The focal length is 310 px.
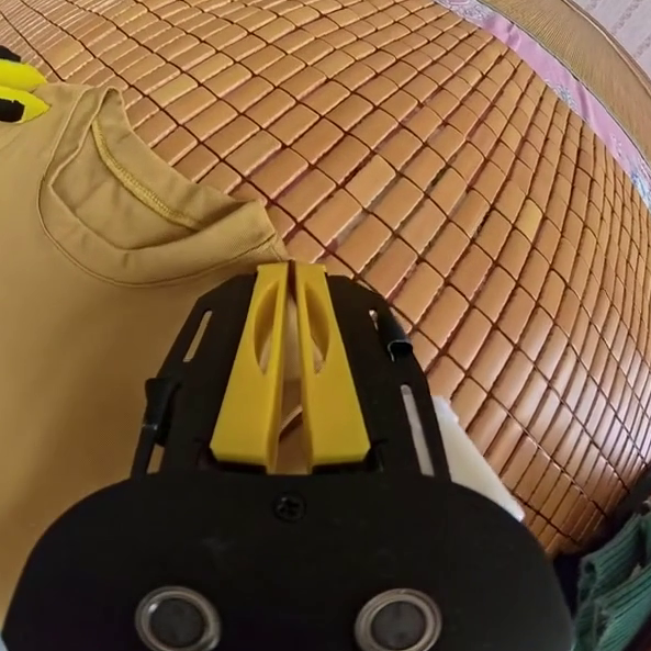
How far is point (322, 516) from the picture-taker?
0.049m

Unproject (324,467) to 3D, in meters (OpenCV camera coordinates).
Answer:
(0.000, 0.030, 0.064)

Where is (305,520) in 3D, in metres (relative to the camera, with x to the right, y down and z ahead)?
(-0.003, 0.034, 0.048)

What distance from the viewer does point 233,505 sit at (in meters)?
0.049

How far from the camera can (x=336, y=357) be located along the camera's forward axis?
0.270 ft

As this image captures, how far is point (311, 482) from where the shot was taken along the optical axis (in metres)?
0.054

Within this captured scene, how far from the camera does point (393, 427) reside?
0.069 metres

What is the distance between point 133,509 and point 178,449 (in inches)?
0.68

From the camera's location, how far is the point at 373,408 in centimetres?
7.2

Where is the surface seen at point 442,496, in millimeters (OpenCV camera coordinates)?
(22, 33, 52)

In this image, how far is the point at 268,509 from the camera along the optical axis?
4.9cm

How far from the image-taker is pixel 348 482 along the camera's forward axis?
54mm

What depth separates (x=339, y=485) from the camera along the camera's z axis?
54 mm
